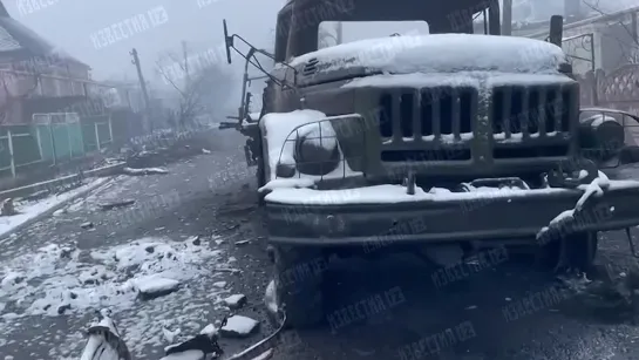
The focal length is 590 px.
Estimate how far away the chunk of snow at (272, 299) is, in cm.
444.1
